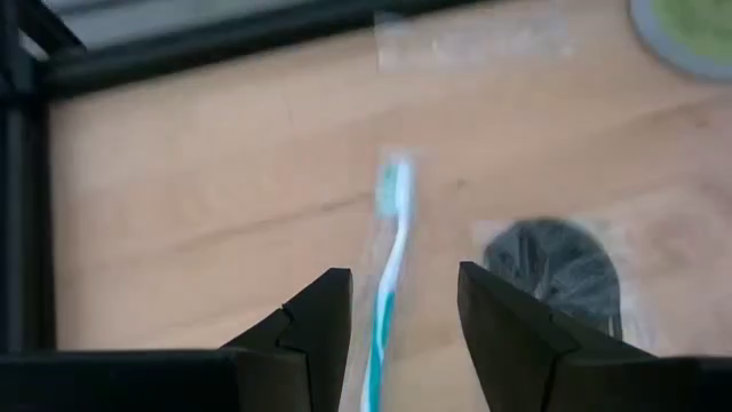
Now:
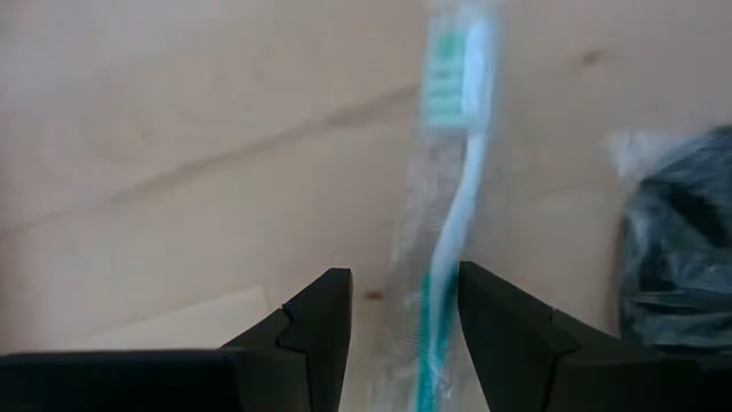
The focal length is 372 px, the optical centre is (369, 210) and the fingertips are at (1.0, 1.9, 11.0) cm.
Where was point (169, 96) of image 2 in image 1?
[212, 188]
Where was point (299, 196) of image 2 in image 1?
[293, 253]
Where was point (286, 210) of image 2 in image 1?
[285, 261]
